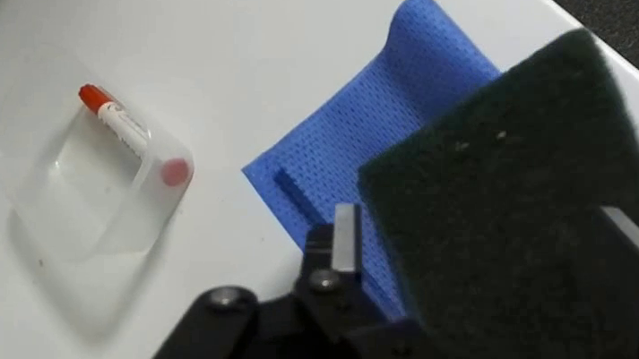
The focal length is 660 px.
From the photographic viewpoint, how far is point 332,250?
141mm

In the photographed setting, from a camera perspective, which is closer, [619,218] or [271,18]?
[619,218]

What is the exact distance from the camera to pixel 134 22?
1.723 feet

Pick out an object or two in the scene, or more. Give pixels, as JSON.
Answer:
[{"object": "clear bowl", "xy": [106, 209]}, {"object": "black fabric", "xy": [524, 132]}, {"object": "bright blue cloth", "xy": [363, 124]}]

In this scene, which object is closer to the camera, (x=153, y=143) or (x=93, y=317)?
(x=153, y=143)

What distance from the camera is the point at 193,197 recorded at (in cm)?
45.0

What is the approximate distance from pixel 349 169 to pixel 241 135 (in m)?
0.15

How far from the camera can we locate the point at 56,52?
1.866 ft

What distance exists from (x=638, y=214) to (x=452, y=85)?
0.377ft

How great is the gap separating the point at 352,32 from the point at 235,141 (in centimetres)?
10.7

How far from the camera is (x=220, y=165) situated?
1.449 feet

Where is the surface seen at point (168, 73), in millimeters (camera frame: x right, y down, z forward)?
(-111, -78, 490)

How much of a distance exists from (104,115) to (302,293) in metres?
0.41

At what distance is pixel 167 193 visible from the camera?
17.64 inches

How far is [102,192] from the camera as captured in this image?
506 mm

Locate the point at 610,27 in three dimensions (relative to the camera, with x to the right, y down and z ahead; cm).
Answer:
(55.2, -28.9, 120.1)

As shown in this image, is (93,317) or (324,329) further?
(93,317)

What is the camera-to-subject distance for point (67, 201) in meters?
0.53
